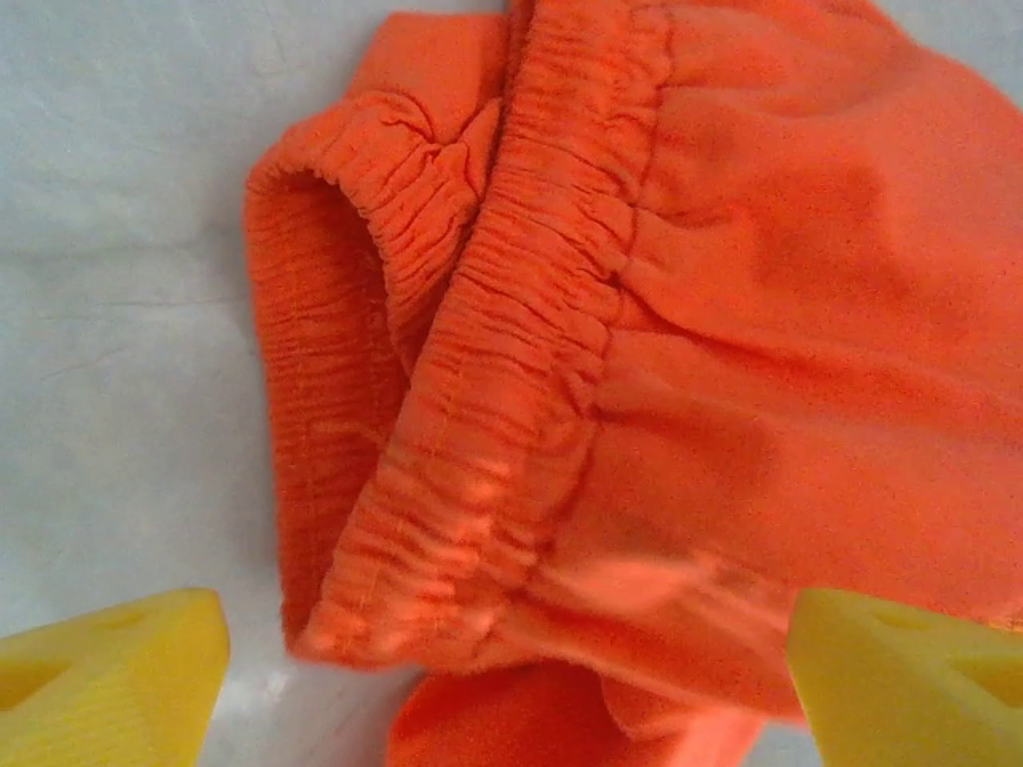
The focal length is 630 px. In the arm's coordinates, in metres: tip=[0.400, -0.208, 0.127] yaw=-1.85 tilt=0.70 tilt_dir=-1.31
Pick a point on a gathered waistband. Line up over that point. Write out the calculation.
Gathered waistband: at (544, 320)
Spot straight below the gripper: (365, 528)
Offset right in the image ≈ 0.042 m
Offset up in the image ≈ 0.043 m
Image right, in the arm's axes = (cos(yaw), sin(yaw)) = (cos(-1.85), sin(-1.85)) = (-0.276, -0.961)
Image up, in the arm's axes = (-sin(yaw), cos(yaw)) = (0.961, -0.276)
Move = offset right × image right + offset up × image up = 0.042 × (-0.276, -0.961) + 0.043 × (0.961, -0.276) = (0.030, -0.052) m
Target = tip + move = (0.400, -0.208) + (0.030, -0.052) = (0.430, -0.260) m
Distance to move = √(0.030² + (-0.052)²) = 0.060 m
Already lined up (within 0.02 m)? 0.060 ≥ 0.02, so no
